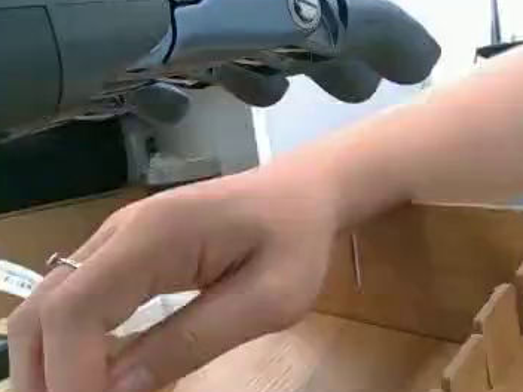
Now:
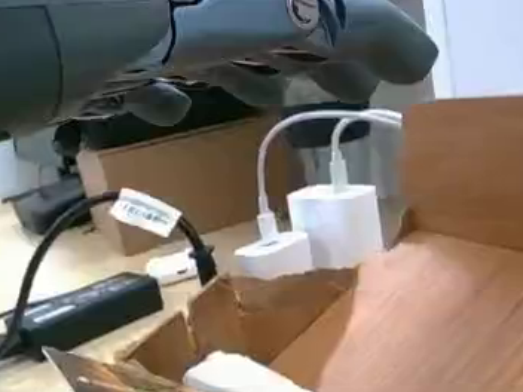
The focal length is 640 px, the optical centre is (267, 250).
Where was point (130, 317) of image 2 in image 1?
[1, 374]
